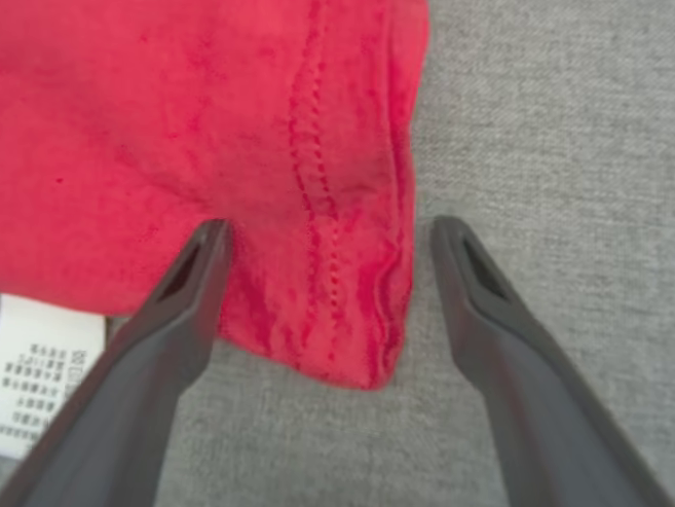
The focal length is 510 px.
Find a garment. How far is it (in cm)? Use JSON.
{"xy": [39, 43], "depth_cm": 11.6}
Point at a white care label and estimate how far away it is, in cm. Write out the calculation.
Location: (48, 339)
Edges: (14, 458), (56, 306)
Span in pixels = sqrt((56 - 14)^2 + (458 - 306)^2) = 158 px
Real span: about 3.1 cm
Depth = focal length * real span / span in pixels = 510 * 3.1 / 158 = 10.0 cm
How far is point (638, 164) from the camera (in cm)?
9.8
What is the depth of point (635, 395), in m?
0.088
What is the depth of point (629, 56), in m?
0.104
